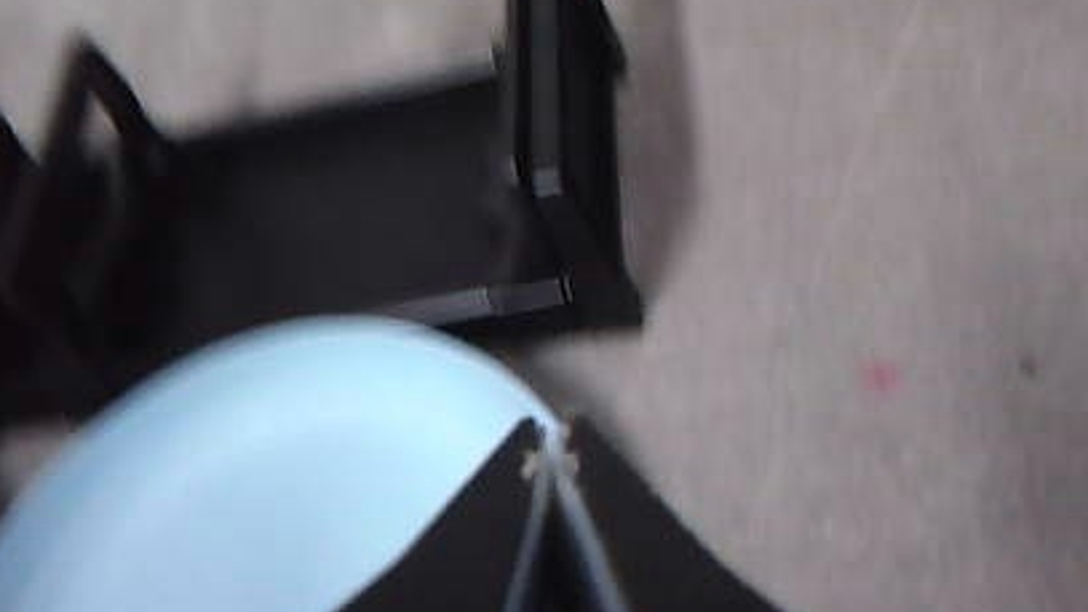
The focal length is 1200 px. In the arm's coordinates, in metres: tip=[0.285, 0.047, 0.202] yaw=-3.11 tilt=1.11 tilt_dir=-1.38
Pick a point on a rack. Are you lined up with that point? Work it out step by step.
Rack: at (560, 129)
Where the gripper would land if lowered vertically: below the image
Offset right in the image ≈ -0.031 m
Offset up in the image ≈ 0.159 m
Image right, in the arm's axes = (cos(yaw), sin(yaw)) = (cos(-3.11), sin(-3.11)) = (-1.000, -0.032)
Image up, in the arm's axes = (-sin(yaw), cos(yaw)) = (0.032, -1.000)
Move = offset right * image right + offset up * image up = -0.031 * (-1.000, -0.032) + 0.159 * (0.032, -1.000) = (0.036, -0.158) m
Goal = tip + move = (0.285, 0.047) + (0.036, -0.158) = (0.321, -0.111) m
Distance to move = sqrt(0.036^2 + (-0.158)^2) = 0.162 m
Lined up (within 0.02 m)? 0.162 >= 0.02, so no
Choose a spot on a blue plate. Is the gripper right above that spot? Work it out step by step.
Blue plate: at (225, 501)
Where the gripper would land if lowered vertically: below the image
Offset right in the image ≈ -0.153 m
Offset up in the image ≈ 0.100 m
Image right, in the arm's axes = (cos(yaw), sin(yaw)) = (cos(-3.11), sin(-3.11)) = (-1.000, -0.032)
Image up, in the arm's axes = (-sin(yaw), cos(yaw)) = (0.032, -1.000)
Move = offset right * image right + offset up * image up = -0.153 * (-1.000, -0.032) + 0.100 * (0.032, -1.000) = (0.156, -0.095) m
Goal = tip + move = (0.285, 0.047) + (0.156, -0.095) = (0.441, -0.048) m
Distance to move = sqrt(0.156^2 + (-0.095)^2) = 0.183 m
Lined up (within 0.02 m)? 0.183 >= 0.02, so no
